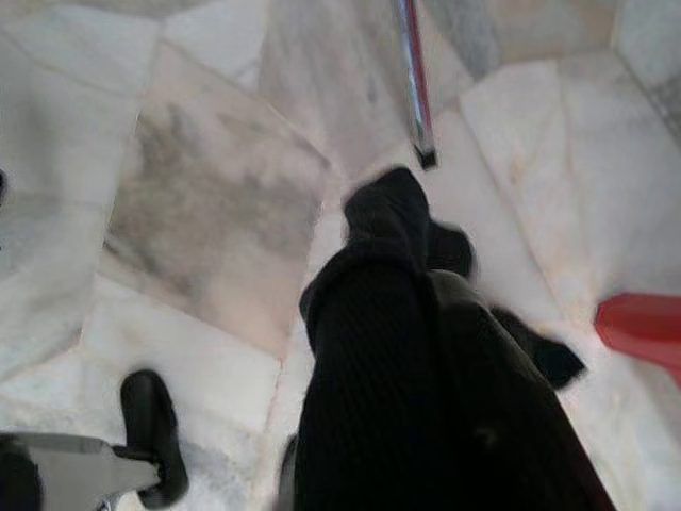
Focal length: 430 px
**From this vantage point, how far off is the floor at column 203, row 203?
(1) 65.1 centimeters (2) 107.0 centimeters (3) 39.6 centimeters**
(1) 65.1 centimeters

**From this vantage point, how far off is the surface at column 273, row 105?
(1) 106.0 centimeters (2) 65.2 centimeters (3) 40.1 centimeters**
(2) 65.2 centimeters

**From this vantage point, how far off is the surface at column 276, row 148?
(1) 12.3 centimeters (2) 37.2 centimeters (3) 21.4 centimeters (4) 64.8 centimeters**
(4) 64.8 centimeters

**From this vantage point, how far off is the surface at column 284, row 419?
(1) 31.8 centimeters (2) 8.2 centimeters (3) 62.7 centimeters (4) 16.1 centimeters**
(3) 62.7 centimeters

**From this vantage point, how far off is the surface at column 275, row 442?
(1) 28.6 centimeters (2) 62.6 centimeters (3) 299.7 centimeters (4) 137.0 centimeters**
(2) 62.6 centimeters

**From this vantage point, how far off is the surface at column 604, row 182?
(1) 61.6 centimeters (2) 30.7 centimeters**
(1) 61.6 centimeters

